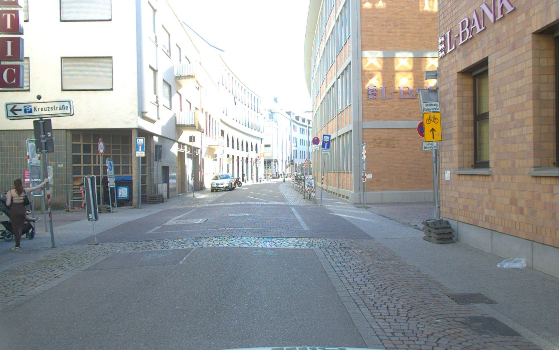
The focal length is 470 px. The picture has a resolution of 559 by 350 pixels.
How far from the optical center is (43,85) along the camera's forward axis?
2204 cm

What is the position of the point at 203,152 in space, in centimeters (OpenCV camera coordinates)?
(-751, -171, 4365)

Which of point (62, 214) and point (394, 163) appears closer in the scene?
point (62, 214)

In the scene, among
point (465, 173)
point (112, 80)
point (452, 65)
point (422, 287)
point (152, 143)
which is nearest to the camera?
point (422, 287)

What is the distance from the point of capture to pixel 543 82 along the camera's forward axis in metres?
7.39

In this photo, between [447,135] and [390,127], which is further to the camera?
[390,127]

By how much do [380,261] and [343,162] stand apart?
59.7 ft

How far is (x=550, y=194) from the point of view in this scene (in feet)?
23.1

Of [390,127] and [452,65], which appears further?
[390,127]

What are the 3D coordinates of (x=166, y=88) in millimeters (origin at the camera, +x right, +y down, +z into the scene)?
(-7177, -4846, 28592)

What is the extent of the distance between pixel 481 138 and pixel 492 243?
250 cm

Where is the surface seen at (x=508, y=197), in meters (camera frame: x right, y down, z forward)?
(3.95, 0.42, 8.26)

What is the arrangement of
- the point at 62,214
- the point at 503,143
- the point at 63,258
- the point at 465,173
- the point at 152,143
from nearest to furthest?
1. the point at 503,143
2. the point at 63,258
3. the point at 465,173
4. the point at 62,214
5. the point at 152,143

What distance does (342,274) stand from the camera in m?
7.24

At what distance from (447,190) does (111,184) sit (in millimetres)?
14098

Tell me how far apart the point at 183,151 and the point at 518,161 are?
2880 centimetres

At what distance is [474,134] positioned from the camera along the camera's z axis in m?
10.4

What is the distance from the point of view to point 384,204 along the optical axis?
21.4 m

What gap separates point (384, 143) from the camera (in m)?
22.7

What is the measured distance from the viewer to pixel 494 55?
8.73 meters

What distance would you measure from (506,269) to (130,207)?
18.4 meters

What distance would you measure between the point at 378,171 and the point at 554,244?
1575 centimetres

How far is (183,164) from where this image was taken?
3489cm
